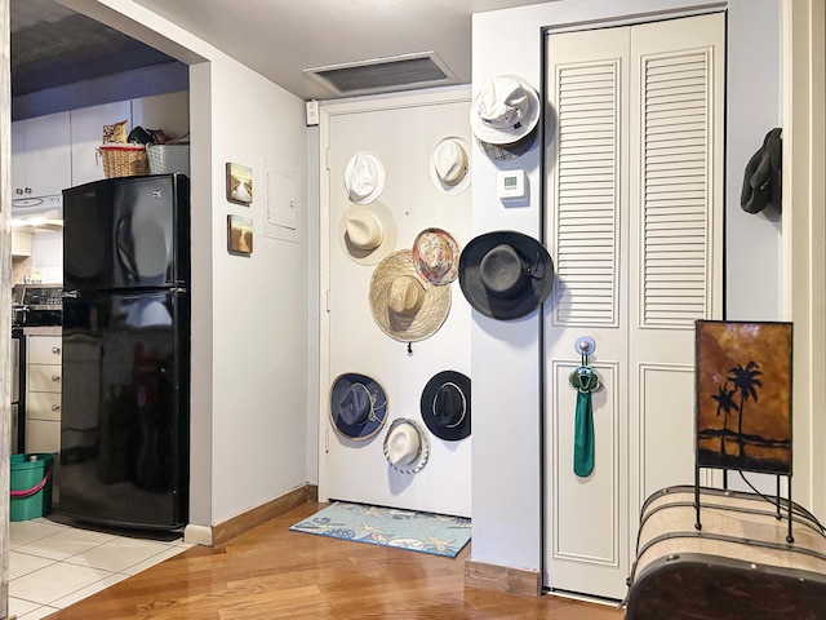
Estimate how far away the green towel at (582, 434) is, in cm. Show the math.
Edges: (584, 391), (584, 478)
Real size ≈ 32.9 cm
Size in the image = 478 − 391 = 87 px
Focal length ≈ 630 px
Distance from the camera = focal length × real size / size in the image = 630 × 32.9 / 87 = 238.2 cm
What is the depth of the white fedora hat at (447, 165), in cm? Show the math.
Edges: (449, 136), (450, 194)
Real size ≈ 30.2 cm
Size in the image = √((450 − 449)² + (194 − 136)²) = 58 px
Distance from the camera = focal length × real size / size in the image = 630 × 30.2 / 58 = 328.0 cm
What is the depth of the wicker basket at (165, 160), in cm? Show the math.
Edges: (148, 160), (189, 160)
Real size ≈ 20.6 cm
Size in the image = 189 − 148 = 41 px
Distance from the camera = focal length × real size / size in the image = 630 × 20.6 / 41 = 316.5 cm
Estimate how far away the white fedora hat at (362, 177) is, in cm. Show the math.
Edges: (364, 150), (364, 204)
Real size ≈ 29.8 cm
Size in the image = 204 − 150 = 54 px
Distance from the camera = focal length × real size / size in the image = 630 × 29.8 / 54 = 347.7 cm
